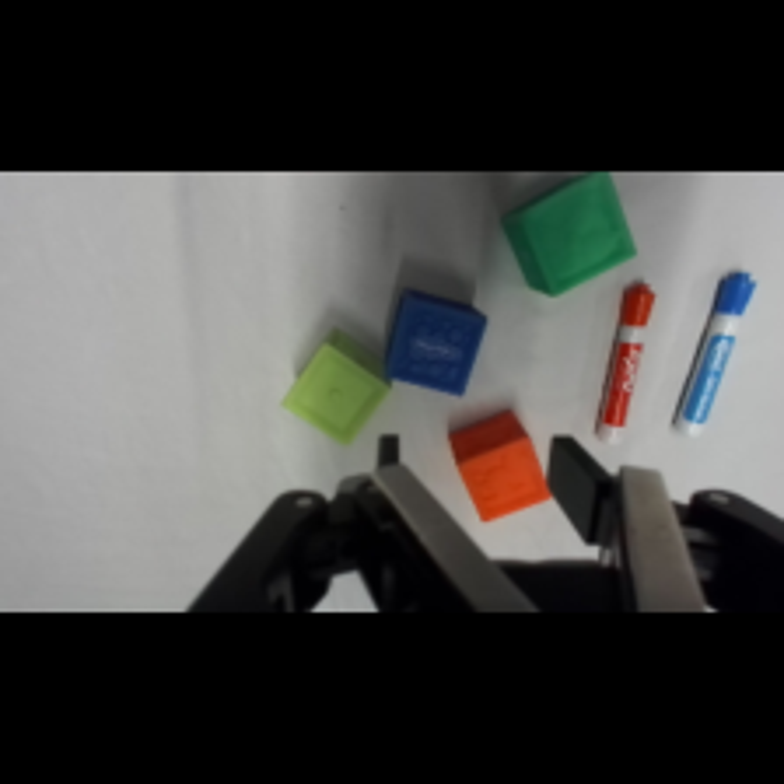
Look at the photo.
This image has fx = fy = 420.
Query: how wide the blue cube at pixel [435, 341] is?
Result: 58 millimetres
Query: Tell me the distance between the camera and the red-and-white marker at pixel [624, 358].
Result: 324 millimetres
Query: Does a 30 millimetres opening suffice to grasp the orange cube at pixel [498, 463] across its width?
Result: no
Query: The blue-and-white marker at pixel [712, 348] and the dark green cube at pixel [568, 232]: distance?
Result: 163 millimetres
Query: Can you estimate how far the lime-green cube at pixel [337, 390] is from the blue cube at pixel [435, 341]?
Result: 75 millimetres
